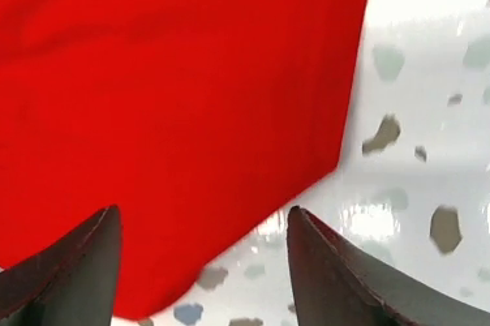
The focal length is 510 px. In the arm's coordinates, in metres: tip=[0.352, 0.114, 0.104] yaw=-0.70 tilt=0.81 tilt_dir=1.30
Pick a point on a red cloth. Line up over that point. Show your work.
Red cloth: at (94, 24)
Where the gripper would land: (289, 168)
Gap right in the picture ≈ -0.101 m
Gap up in the picture ≈ 0.069 m
Picture right, in the arm's axes = (cos(yaw), sin(yaw)) = (cos(-0.70), sin(-0.70)) = (0.765, -0.644)
Picture up, in the arm's axes = (-sin(yaw), cos(yaw)) = (0.644, 0.765)
Move = gap right × picture right + gap up × picture up = -0.101 × (0.765, -0.644) + 0.069 × (0.644, 0.765) = (-0.033, 0.118) m
New position = tip + move = (0.352, 0.114) + (-0.033, 0.118) = (0.319, 0.232) m
Length of the move = √((-0.033)² + 0.118²) = 0.123 m
Lined up before the move (within 0.02 m)? 0.123 ≥ 0.02, so no
